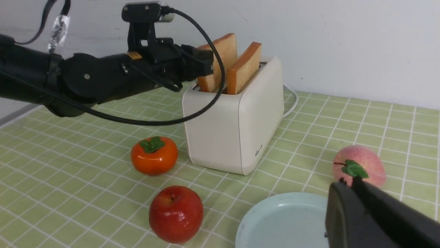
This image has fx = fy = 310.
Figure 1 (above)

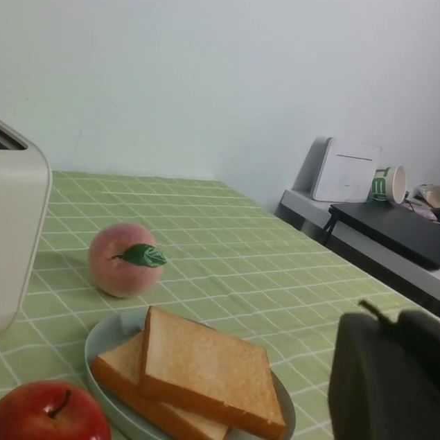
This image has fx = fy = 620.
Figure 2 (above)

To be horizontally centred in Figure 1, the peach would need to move left.
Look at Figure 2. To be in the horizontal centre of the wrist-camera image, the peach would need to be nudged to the right.
